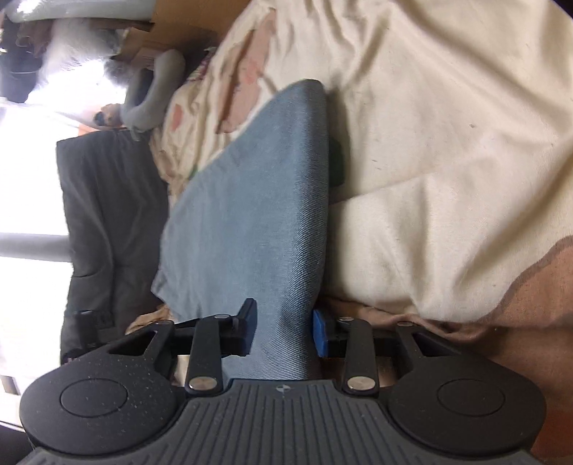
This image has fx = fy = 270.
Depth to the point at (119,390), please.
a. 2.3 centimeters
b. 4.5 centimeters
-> b. 4.5 centimeters
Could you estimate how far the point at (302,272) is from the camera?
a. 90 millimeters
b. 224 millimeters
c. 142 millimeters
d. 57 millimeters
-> c. 142 millimeters
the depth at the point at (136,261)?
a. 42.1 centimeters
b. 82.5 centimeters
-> b. 82.5 centimeters
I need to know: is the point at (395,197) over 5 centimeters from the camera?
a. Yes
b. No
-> a. Yes
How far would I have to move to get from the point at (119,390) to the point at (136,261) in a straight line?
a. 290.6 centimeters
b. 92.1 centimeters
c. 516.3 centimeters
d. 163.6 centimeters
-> b. 92.1 centimeters
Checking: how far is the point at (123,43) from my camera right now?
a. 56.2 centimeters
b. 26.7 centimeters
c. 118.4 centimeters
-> a. 56.2 centimeters
